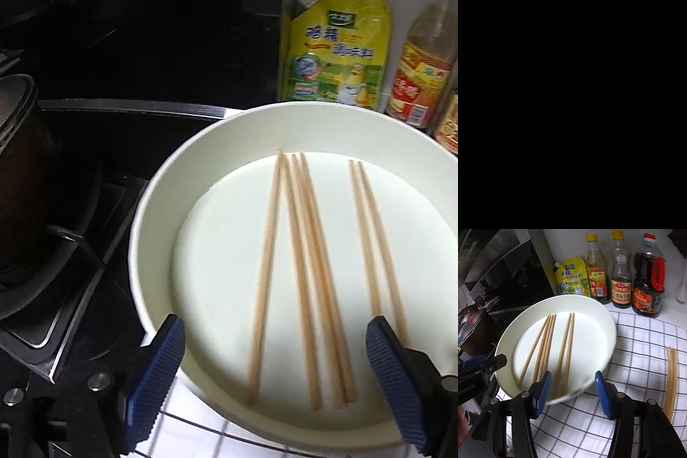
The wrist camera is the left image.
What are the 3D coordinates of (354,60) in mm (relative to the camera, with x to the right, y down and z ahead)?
(151, -218, 340)

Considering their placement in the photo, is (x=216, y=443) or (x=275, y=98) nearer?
(x=216, y=443)

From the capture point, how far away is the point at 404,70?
0.29 m

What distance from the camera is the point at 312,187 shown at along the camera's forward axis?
291 mm

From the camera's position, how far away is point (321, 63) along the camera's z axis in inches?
13.99

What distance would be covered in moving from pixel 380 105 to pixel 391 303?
0.935 feet

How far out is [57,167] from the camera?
0.885 feet

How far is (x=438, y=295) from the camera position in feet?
0.72

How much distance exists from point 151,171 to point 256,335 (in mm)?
233

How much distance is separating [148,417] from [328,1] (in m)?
0.43

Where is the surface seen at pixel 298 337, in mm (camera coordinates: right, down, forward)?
(49, 77, 213)

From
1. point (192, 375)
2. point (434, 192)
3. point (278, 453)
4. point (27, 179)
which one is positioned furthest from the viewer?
point (434, 192)

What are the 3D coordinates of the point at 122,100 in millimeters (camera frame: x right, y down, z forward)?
(-172, -199, 450)

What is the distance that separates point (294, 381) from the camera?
0.19 m

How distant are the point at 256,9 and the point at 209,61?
3.71 inches

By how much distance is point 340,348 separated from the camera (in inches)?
7.93

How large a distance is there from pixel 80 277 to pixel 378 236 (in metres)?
0.28

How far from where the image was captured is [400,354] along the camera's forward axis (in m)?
0.08

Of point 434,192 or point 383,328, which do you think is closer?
point 383,328

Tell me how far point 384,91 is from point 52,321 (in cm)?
47.0

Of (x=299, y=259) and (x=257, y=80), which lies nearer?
(x=299, y=259)

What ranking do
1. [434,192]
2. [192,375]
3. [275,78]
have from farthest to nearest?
[275,78] → [434,192] → [192,375]

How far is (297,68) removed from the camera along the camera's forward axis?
0.37m
